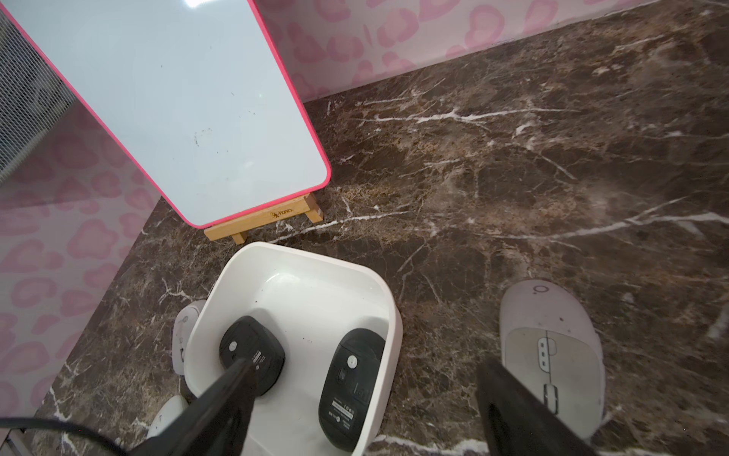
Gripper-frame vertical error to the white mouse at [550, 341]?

0.065 m down

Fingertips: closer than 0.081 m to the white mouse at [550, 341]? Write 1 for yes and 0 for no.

0

